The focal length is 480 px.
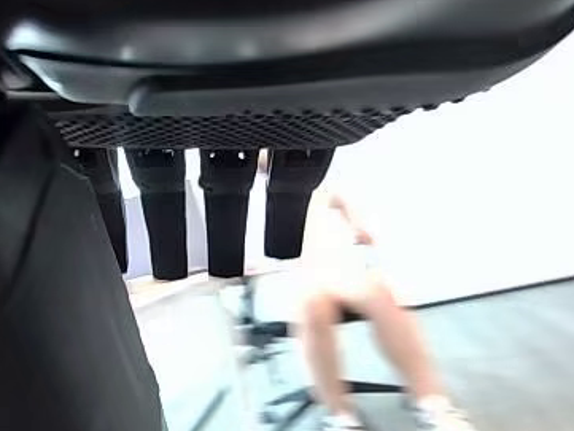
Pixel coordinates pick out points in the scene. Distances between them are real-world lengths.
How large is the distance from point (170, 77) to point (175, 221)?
9.9 cm

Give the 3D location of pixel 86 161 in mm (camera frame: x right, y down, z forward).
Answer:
(-51, -14, 115)

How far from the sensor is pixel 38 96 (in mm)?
60

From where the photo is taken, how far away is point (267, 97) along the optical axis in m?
0.064

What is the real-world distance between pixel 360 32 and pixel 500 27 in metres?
0.018

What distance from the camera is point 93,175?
0.384ft

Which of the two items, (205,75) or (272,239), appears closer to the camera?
(205,75)

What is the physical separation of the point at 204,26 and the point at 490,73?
3.7 cm

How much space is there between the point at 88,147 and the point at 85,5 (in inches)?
2.34

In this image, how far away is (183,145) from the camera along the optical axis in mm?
91

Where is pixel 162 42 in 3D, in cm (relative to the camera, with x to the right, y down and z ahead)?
(-1.4, -1.9, 5.1)

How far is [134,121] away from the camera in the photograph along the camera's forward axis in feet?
0.263

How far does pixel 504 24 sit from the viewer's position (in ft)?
0.200

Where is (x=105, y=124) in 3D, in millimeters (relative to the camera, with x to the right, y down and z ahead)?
(-33, -16, 82)

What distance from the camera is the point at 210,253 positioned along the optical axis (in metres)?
0.159

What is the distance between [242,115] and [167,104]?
1.6cm

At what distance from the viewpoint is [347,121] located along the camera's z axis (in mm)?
84

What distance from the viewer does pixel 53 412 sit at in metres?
0.057

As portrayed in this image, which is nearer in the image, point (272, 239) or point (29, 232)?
point (29, 232)
